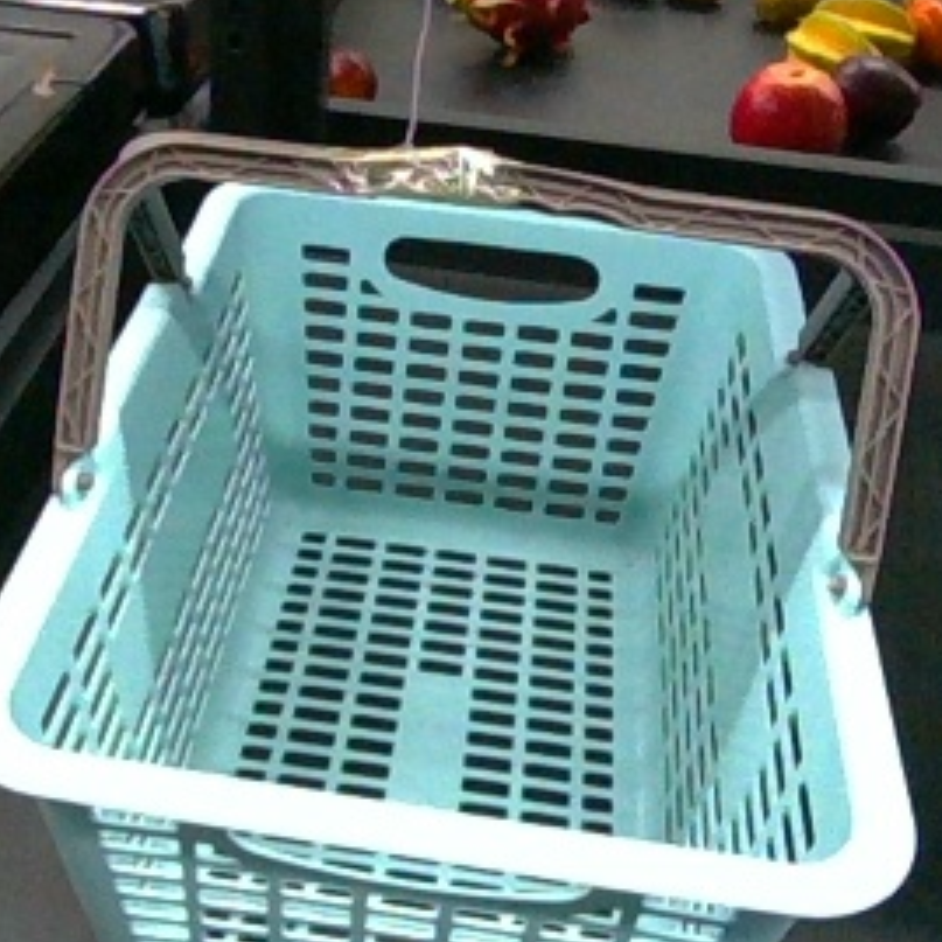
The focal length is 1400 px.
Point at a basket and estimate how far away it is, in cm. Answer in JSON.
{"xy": [428, 681], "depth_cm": 69.8}
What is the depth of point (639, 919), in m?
0.413
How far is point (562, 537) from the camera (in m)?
0.777
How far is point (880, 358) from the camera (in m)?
0.457
